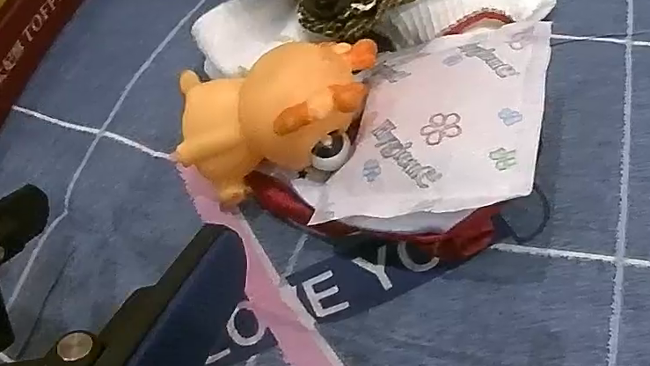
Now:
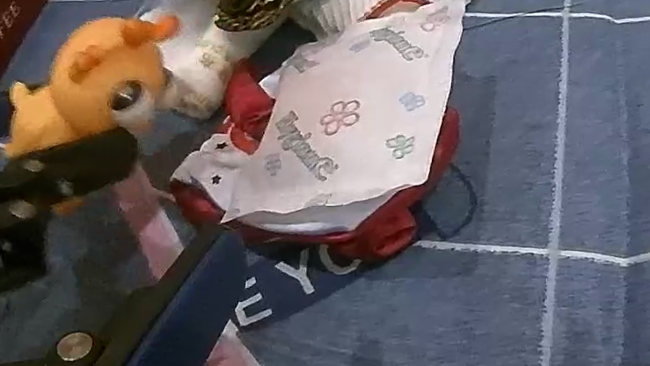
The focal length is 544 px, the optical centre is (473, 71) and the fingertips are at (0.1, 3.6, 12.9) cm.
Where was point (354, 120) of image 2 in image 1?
[456, 132]
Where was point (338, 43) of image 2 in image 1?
[428, 55]
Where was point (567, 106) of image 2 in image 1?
[632, 127]
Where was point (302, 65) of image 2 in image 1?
[392, 75]
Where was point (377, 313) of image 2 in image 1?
[459, 309]
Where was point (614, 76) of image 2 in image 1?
out of view
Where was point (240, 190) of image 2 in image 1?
[334, 192]
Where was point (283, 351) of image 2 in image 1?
[366, 342]
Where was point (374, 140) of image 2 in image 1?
[477, 152]
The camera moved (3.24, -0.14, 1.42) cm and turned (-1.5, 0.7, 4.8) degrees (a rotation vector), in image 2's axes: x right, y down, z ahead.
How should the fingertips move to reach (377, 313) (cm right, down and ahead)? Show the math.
Match in image 1: (459, 309)
Lens distortion: too large to triangulate
Depth by eye ≈ 17.3 cm
Right of the camera ≈ -3.3 cm
Down from the camera ≈ 8.4 cm
Offset = (right, down, depth) - fingertips = (-3.3, 8.4, 17.3) - (0.1, 3.6, 12.9) = (-3.4, 4.8, 4.4) cm
Would closing now pinch that exact spot? no
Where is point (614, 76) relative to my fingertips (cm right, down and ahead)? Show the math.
Match in image 1: out of view, so can't triangulate
Depth by eye ≈ 24.0 cm
Right of the camera ≈ 6.4 cm
Down from the camera ≈ 0.2 cm
Offset = (right, down, depth) - fingertips = (6.4, 0.2, 24.0) - (0.1, 3.6, 12.9) = (6.3, -3.4, 11.1) cm
Would closing now pinch that exact spot? no
